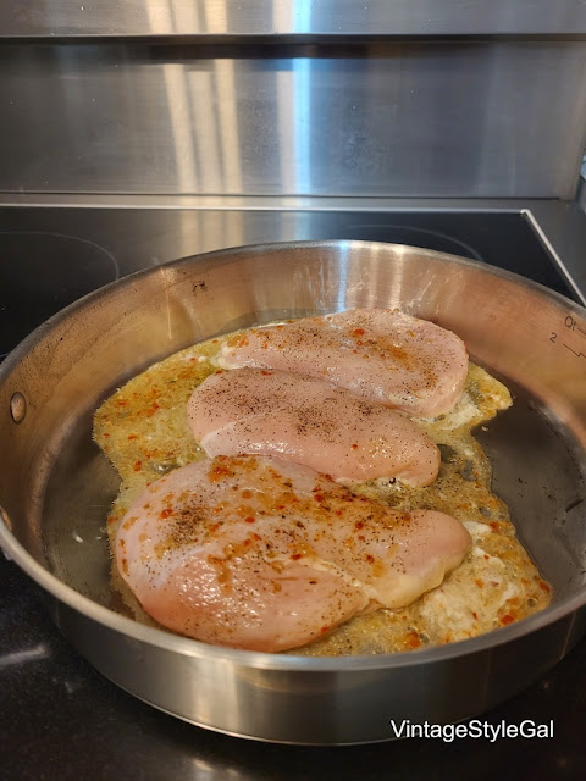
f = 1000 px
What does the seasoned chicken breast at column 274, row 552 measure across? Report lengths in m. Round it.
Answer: 0.09 m
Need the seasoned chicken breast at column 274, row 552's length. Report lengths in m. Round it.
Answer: 0.17 m
